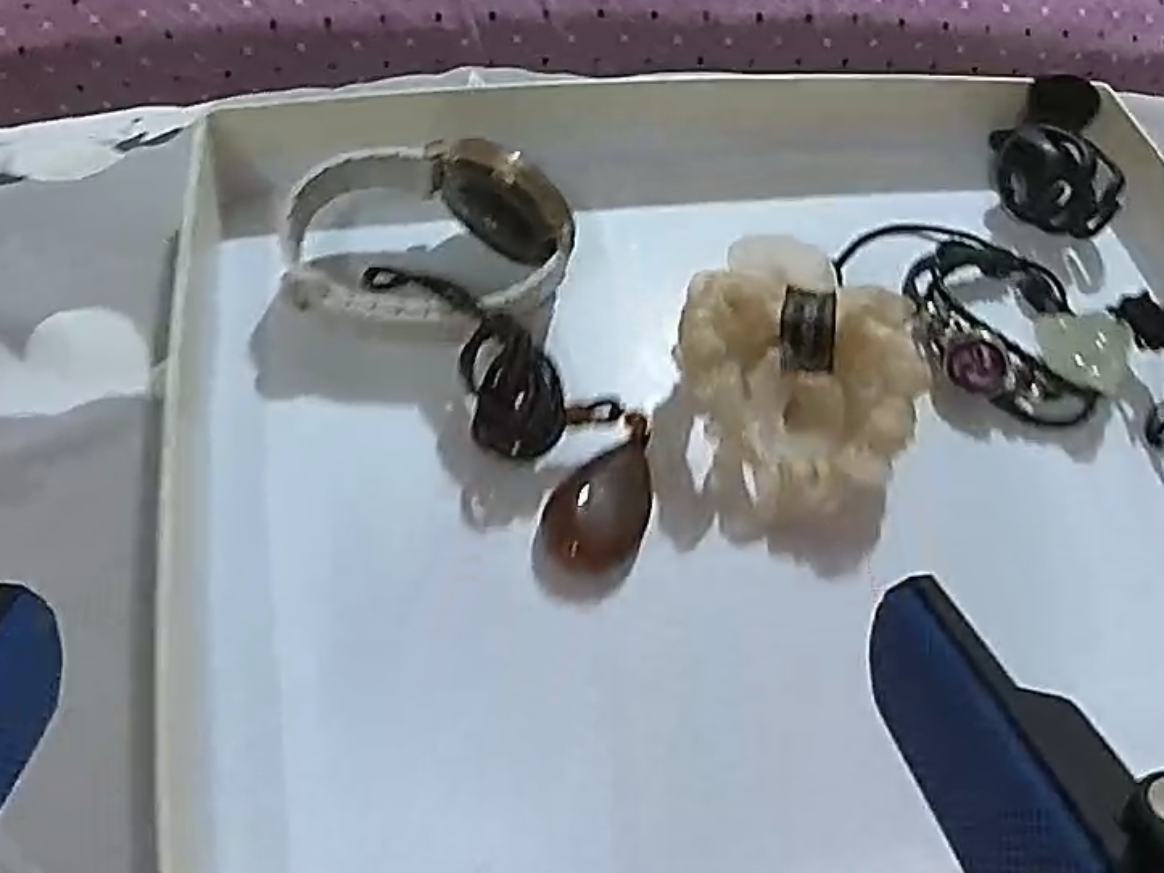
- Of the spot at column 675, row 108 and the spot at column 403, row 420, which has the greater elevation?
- The spot at column 675, row 108
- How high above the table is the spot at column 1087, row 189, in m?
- Approximately 0.024 m
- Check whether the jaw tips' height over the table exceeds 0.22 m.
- No
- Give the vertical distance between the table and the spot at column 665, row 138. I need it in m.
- Approximately 0.015 m
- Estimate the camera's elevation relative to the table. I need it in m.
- Approximately 0.217 m
